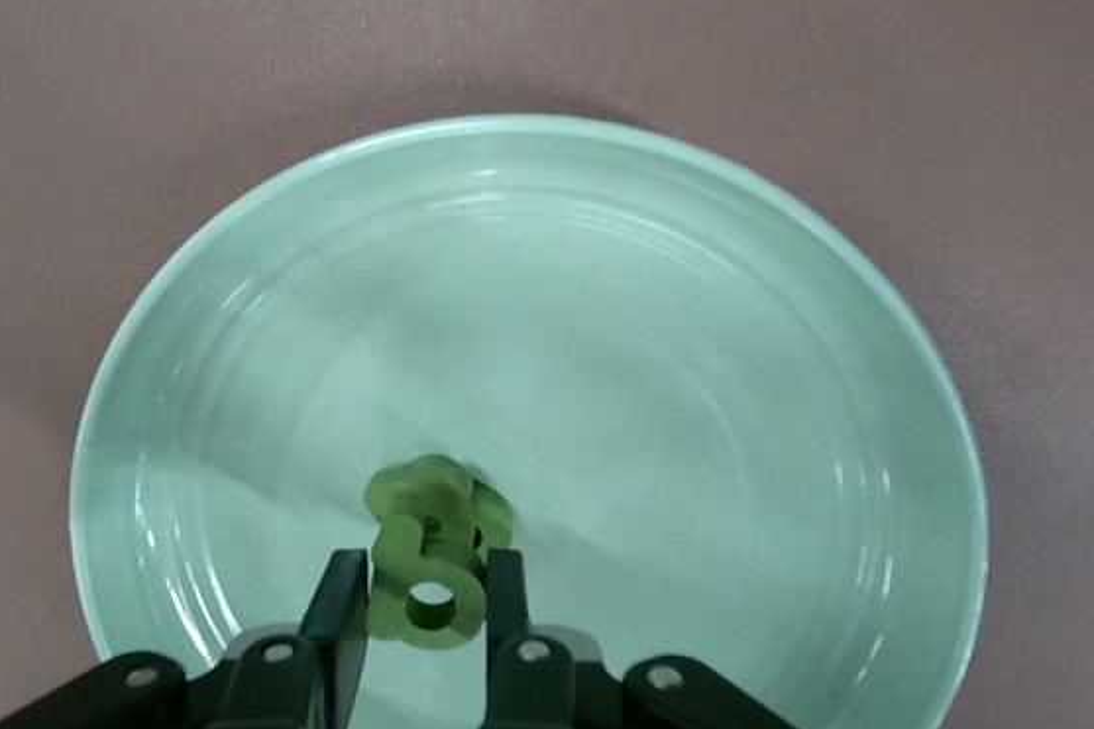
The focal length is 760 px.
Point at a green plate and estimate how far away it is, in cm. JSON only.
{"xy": [580, 307], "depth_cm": 17.4}
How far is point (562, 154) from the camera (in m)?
0.151
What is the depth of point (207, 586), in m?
0.195
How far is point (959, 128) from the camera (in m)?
0.162
